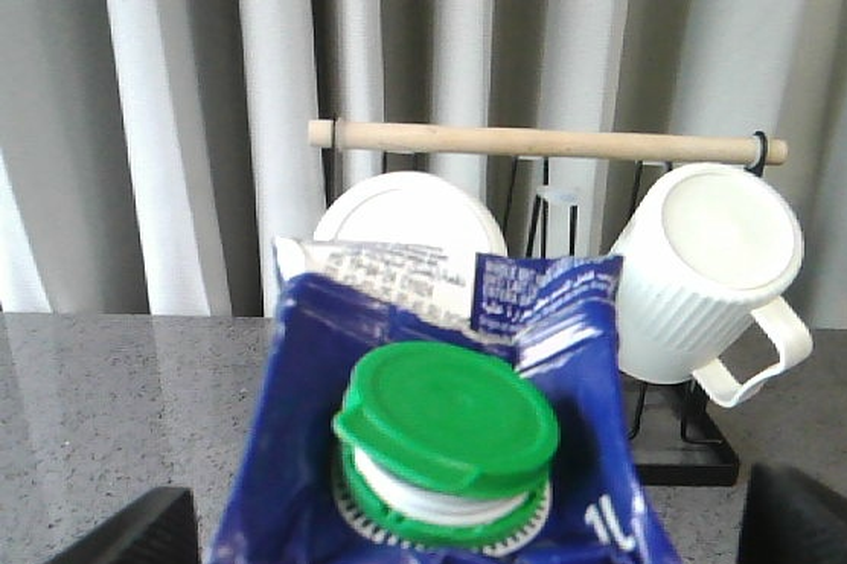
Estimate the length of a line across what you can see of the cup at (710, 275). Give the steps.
True span ≈ 12.3 cm
Edges: (704, 163), (718, 403)
Span in pixels = √((718 − 704)² + (403 − 163)²) = 240 px
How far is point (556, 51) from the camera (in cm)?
50.9
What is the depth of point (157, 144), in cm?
51.3
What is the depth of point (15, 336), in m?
0.52
